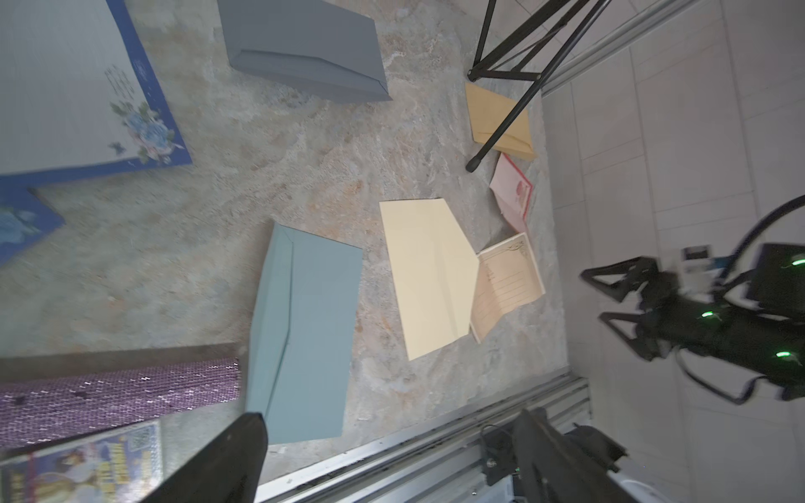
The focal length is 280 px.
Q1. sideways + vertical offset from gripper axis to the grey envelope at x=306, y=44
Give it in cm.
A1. The in-plane displacement from the gripper axis to the grey envelope at x=306, y=44 amounts to 10.8 centimetres to the left and 16.2 centimetres up.

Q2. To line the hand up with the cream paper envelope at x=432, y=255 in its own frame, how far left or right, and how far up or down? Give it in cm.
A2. In the end effector's frame, pointing the fingers straight at the cream paper envelope at x=432, y=255 calls for a shift of 6.6 centimetres to the right and 10.3 centimetres down.

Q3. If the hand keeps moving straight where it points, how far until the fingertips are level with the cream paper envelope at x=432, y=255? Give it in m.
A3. Moving straight along its axis, the tool tip reaches the level of the cream paper envelope at x=432, y=255 after 0.342 metres.

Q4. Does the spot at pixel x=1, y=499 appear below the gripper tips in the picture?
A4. Yes.

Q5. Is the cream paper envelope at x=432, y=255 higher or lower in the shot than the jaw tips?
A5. The cream paper envelope at x=432, y=255 is higher in the shot.

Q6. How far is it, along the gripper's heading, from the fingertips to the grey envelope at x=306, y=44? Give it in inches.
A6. Depth-wise, along the approach, the grey envelope at x=306, y=44 lies in front of the fingers by 14.9 inches.

